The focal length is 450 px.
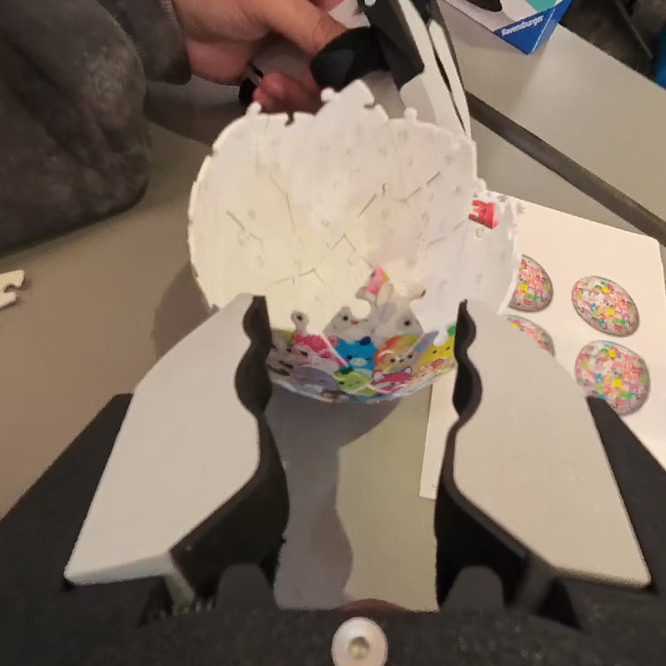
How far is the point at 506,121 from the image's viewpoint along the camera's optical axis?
0.339 m

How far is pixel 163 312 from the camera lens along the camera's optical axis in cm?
23.7

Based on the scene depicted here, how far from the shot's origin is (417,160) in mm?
198

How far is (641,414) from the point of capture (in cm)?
24.2

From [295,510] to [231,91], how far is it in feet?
0.897

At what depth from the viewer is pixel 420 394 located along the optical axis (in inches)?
9.21

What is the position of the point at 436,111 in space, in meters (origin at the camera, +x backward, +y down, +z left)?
(-0.210, -0.104, -0.050)

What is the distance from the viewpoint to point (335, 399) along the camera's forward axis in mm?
178

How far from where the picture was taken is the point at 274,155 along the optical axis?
0.645ft

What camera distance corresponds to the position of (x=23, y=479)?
0.197 m

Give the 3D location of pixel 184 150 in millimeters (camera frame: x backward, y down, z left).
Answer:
(-285, -112, 89)

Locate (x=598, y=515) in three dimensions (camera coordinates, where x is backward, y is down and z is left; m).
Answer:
(-0.065, 0.027, -0.040)

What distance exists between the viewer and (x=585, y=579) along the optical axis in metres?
0.057
